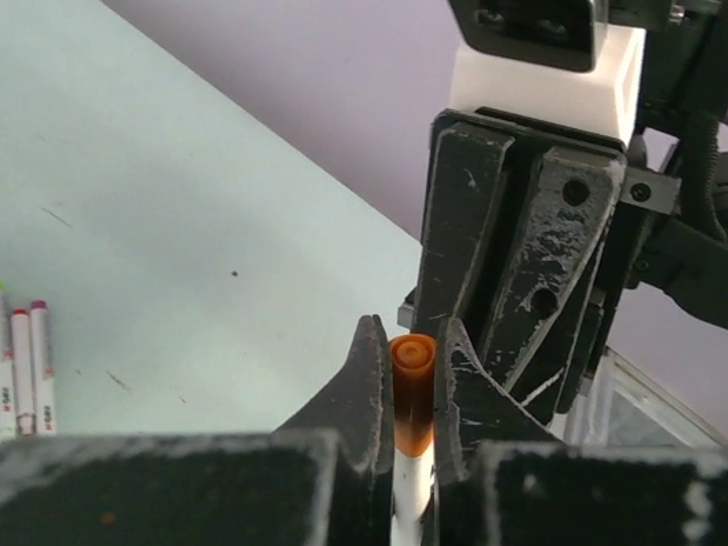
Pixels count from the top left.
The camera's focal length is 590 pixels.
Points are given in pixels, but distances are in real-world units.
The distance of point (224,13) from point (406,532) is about 62.4 cm.
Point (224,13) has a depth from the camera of 64.9 cm.
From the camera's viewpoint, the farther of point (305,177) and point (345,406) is point (305,177).
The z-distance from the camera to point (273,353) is 46.8 cm.
